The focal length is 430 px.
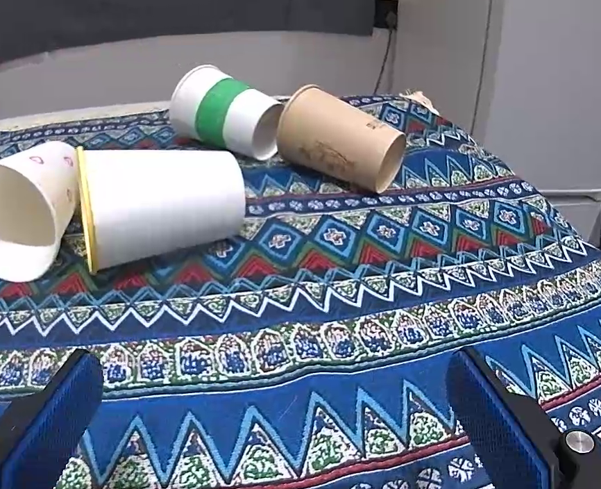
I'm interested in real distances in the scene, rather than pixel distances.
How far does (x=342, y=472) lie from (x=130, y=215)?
154 mm

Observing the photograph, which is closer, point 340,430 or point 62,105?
point 340,430

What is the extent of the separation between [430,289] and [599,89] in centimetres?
86.3

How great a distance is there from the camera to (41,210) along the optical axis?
22.8 cm

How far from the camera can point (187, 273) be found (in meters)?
0.239

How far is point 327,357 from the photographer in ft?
0.641

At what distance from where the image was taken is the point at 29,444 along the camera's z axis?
0.065 m

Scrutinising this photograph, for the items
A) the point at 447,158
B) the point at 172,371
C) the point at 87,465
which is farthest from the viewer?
the point at 447,158

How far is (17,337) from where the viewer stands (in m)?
0.182

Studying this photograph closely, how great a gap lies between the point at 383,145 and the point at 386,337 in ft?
0.490

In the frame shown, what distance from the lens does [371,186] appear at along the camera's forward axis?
314 mm

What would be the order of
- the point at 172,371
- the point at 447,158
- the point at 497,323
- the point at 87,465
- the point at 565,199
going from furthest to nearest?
the point at 565,199 → the point at 447,158 → the point at 497,323 → the point at 172,371 → the point at 87,465

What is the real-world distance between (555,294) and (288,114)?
0.761ft

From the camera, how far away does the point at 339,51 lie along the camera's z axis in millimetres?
1116

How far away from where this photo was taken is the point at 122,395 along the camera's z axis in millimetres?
168

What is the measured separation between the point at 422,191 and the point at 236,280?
0.593ft

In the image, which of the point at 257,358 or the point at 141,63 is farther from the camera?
the point at 141,63

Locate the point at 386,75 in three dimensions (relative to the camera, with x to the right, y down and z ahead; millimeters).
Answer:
(257, -492, 1171)

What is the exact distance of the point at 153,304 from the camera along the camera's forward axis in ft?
0.701

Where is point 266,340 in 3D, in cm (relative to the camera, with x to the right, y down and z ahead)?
(-1.6, 4.6, 20.1)

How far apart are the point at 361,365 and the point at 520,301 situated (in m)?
0.113

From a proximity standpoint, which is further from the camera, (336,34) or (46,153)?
(336,34)

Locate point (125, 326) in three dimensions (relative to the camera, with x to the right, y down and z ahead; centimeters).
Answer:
(-8.6, 4.1, 19.8)
